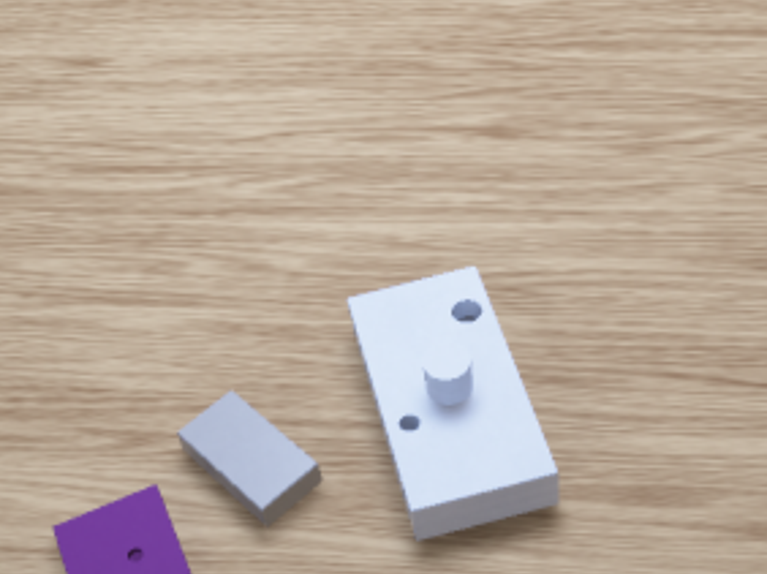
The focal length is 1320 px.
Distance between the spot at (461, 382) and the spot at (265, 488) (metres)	0.11 m
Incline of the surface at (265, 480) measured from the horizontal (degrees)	0°
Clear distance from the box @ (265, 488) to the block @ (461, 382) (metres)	0.04 m
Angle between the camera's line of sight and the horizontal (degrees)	47°
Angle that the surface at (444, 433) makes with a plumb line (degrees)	90°
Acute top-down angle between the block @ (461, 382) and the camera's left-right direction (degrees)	77°
